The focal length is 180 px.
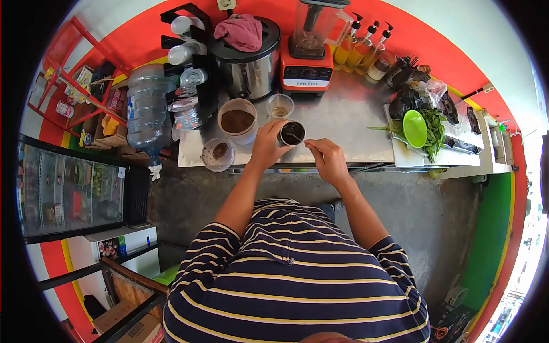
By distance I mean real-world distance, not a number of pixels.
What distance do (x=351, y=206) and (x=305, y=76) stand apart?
17.90 inches

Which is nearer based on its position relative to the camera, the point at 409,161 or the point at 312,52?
the point at 312,52

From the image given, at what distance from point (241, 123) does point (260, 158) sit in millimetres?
179

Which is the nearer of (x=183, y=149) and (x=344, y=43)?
(x=344, y=43)

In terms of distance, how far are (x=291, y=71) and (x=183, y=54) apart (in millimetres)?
349

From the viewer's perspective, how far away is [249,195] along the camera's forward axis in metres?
0.442

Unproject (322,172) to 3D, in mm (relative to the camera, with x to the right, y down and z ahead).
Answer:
(92, -2, 432)

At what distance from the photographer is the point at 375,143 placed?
2.190 feet

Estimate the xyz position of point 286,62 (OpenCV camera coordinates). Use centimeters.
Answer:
(0.3, -37.2, 50.4)

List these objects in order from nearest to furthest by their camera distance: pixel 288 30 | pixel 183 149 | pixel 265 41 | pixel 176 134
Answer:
pixel 265 41
pixel 176 134
pixel 288 30
pixel 183 149

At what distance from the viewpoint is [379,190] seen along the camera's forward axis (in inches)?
56.66

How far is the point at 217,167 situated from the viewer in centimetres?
59.3

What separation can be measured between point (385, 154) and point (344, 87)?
1.382ft

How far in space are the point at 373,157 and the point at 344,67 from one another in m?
0.431

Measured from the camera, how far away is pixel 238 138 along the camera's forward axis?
22.60 inches

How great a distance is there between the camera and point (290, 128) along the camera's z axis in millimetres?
547

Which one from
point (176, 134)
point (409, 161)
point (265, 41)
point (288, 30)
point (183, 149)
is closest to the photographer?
point (265, 41)

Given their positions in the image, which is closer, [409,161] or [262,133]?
[262,133]

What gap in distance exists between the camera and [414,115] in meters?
0.598

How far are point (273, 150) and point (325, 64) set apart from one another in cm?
36.1

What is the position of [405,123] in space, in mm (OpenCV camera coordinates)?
(518, -215, 604)

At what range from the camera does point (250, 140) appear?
0.616 meters

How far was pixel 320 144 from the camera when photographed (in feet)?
1.351
